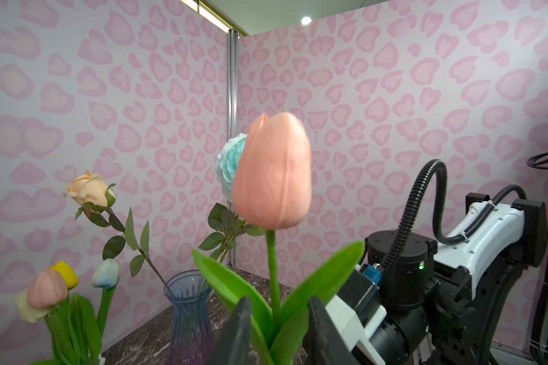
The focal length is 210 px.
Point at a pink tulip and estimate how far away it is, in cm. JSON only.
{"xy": [48, 289], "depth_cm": 26.1}
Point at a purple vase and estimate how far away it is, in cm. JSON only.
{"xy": [192, 334], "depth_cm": 43.8}
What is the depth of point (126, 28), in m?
0.567
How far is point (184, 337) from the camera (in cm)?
43.5
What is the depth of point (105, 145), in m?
0.547
